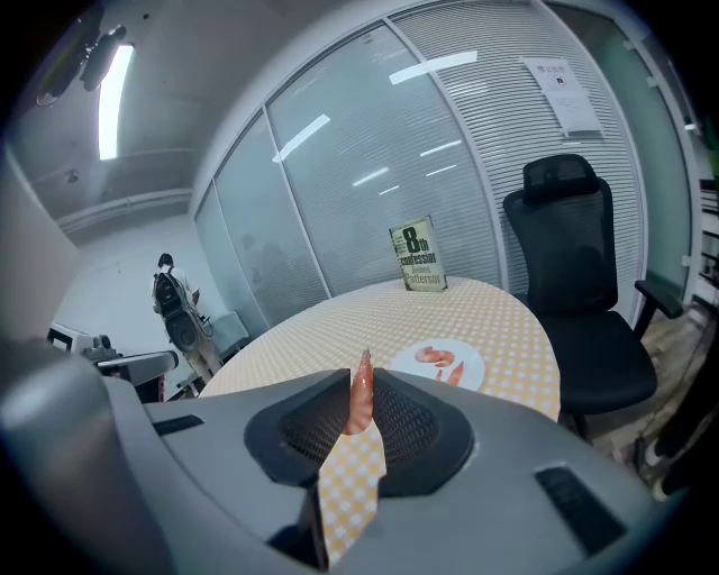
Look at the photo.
Q: Pixel (445, 226) vs the plate at (437, 363): how much deeper into the scene is the first? Measure in m. Leave out the unit.
A: 0.503
Q: what depth is pixel (273, 274) at
Measure in m. Leave out the unit.
A: 1.423
Q: How far is pixel (274, 264) from where the picture was taken? Measure in m. Leave out the unit.
A: 1.370
Q: I want the one farther from the camera, pixel (309, 298) or pixel (416, 184).
A: pixel (309, 298)
Q: checking depth order, pixel (369, 440) or pixel (216, 331) nearer the camera?
A: pixel (369, 440)
